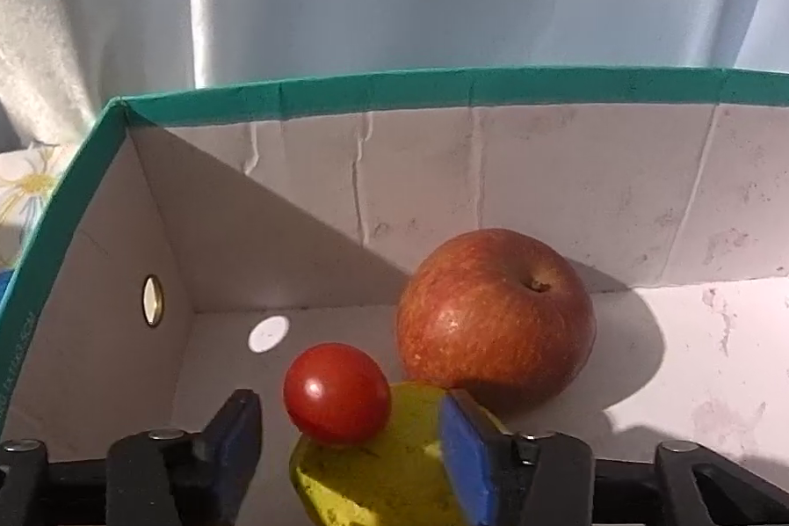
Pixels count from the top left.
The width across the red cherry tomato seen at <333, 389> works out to 2.5 centimetres.
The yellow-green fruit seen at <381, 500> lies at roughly 15.1 centimetres from the camera.
